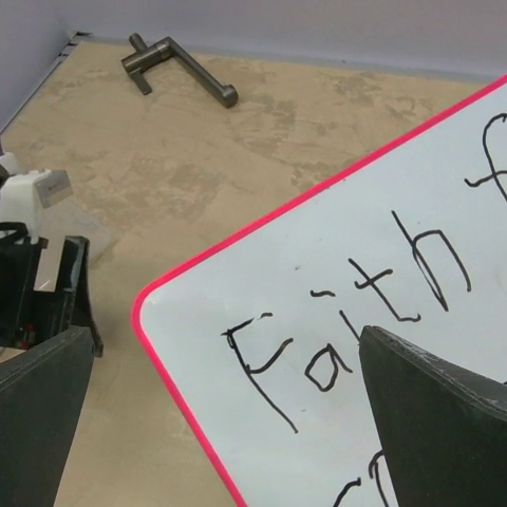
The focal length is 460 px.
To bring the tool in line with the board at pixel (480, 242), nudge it right.
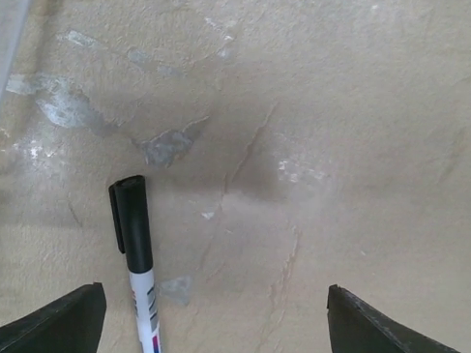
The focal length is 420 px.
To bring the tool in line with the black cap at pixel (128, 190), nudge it left.
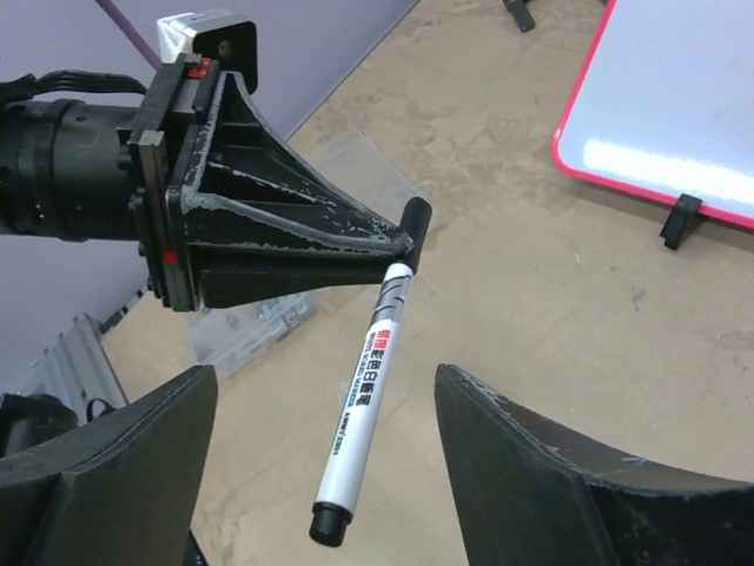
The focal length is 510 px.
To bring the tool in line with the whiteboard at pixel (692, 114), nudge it right.
